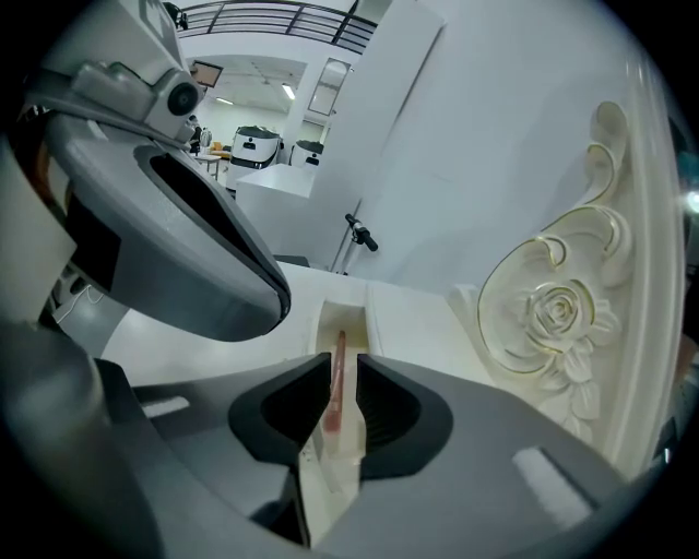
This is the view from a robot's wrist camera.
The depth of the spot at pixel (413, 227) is 375 mm.
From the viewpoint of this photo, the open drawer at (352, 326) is 187 mm away.
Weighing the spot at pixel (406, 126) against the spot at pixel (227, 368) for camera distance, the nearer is the spot at pixel (227, 368).
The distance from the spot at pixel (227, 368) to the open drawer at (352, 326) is 148 mm.
